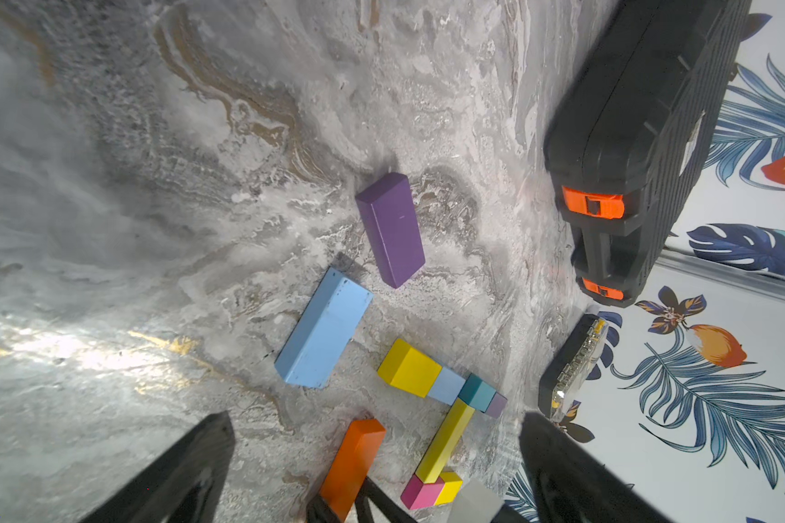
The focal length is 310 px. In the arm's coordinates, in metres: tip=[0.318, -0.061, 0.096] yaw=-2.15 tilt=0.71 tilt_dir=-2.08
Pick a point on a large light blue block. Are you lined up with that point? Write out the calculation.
Large light blue block: at (324, 331)
Where the gripper would land if lowered straight down: (265, 309)
Offset right in the picture: about 0.024 m
Offset up in the picture: about -0.017 m
Picture right, in the arm's axes = (cos(yaw), sin(yaw)) = (cos(-2.15), sin(-2.15)) = (-0.547, -0.837)
Picture up, in the arm's axes = (-sin(yaw), cos(yaw)) = (0.837, -0.547)
Move = offset right * picture right + offset up * picture up = 0.024 * (-0.547, -0.837) + (-0.017) * (0.837, -0.547) = (-0.027, -0.011) m
New position = tip + move = (0.318, -0.061) + (-0.027, -0.011) = (0.291, -0.072) m
Distance to move = sqrt((-0.027)^2 + (-0.011)^2) = 0.029 m
Lined up (within 0.02 m)? 0.029 >= 0.02, so no
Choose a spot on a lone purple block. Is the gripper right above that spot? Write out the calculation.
Lone purple block: at (392, 226)
Where the gripper would land if lowered straight down: (265, 309)
Offset right in the picture: about 0.071 m
Offset up in the picture: about 0.030 m
Picture right, in the arm's axes = (cos(yaw), sin(yaw)) = (cos(-2.15), sin(-2.15)) = (-0.547, -0.837)
Picture up, in the arm's axes = (-sin(yaw), cos(yaw)) = (0.837, -0.547)
Move = offset right * picture right + offset up * picture up = 0.071 * (-0.547, -0.837) + 0.030 * (0.837, -0.547) = (-0.014, -0.076) m
New position = tip + move = (0.318, -0.061) + (-0.014, -0.076) = (0.304, -0.137) m
Distance to move = sqrt((-0.014)^2 + (-0.076)^2) = 0.077 m
Lined up (within 0.02 m)? 0.077 >= 0.02, so no
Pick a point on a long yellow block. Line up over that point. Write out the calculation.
Long yellow block: at (447, 441)
Where the gripper would land if lowered straight down: (265, 309)
Offset right in the picture: about 0.160 m
Offset up in the picture: about -0.216 m
Picture right, in the arm's axes = (cos(yaw), sin(yaw)) = (cos(-2.15), sin(-2.15)) = (-0.547, -0.837)
Picture up, in the arm's axes = (-sin(yaw), cos(yaw)) = (0.837, -0.547)
Move = offset right * picture right + offset up * picture up = 0.160 * (-0.547, -0.837) + (-0.216) * (0.837, -0.547) = (-0.268, -0.016) m
New position = tip + move = (0.318, -0.061) + (-0.268, -0.016) = (0.050, -0.077) m
Distance to move = sqrt((-0.268)^2 + (-0.016)^2) = 0.268 m
Lined up to begin with (within 0.02 m)? 0.268 >= 0.02, so no
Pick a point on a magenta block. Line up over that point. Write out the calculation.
Magenta block: at (418, 493)
Where the gripper would land if lowered straight down: (265, 309)
Offset right in the picture: about 0.119 m
Offset up in the picture: about -0.258 m
Picture right, in the arm's axes = (cos(yaw), sin(yaw)) = (cos(-2.15), sin(-2.15)) = (-0.547, -0.837)
Picture up, in the arm's axes = (-sin(yaw), cos(yaw)) = (0.837, -0.547)
Move = offset right * picture right + offset up * picture up = 0.119 * (-0.547, -0.837) + (-0.258) * (0.837, -0.547) = (-0.281, 0.042) m
New position = tip + move = (0.318, -0.061) + (-0.281, 0.042) = (0.037, -0.019) m
Distance to move = sqrt((-0.281)^2 + 0.042^2) = 0.284 m
Lined up to begin with (within 0.02 m)? 0.284 >= 0.02, so no
